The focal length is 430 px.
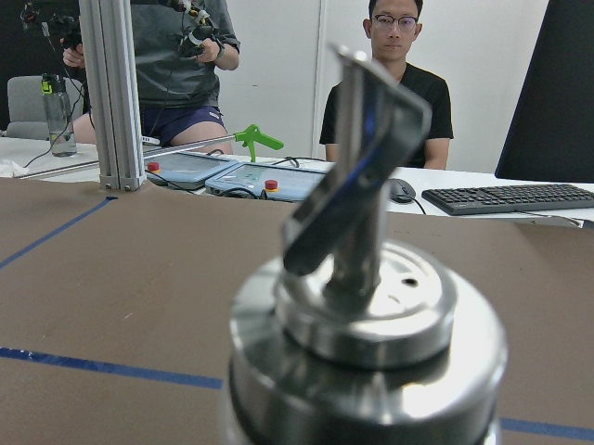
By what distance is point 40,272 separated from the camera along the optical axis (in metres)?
0.45

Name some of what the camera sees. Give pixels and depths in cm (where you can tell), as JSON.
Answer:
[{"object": "keyboard", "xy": [506, 197], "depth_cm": 101.7}, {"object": "black T-shirt", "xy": [432, 104]}]

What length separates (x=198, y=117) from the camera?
5.262 ft

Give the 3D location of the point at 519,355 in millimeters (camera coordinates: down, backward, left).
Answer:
(113, -360, -186)

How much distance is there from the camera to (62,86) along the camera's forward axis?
123.6 cm

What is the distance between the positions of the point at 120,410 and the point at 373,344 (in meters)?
0.23

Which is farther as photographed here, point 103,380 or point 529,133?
point 529,133

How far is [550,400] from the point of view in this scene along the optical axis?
0.31 meters

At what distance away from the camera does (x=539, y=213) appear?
972 mm

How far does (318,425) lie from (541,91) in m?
0.71

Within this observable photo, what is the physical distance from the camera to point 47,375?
12.41 inches

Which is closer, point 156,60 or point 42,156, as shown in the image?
point 42,156

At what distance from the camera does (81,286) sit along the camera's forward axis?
430 mm

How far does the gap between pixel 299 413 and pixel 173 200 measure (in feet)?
1.93

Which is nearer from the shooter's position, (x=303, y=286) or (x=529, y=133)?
(x=303, y=286)

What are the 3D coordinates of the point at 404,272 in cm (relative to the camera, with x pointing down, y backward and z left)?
(1.8, -15.4, -3.8)

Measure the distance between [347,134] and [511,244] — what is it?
52.6 cm

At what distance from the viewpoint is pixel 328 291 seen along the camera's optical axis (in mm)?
143
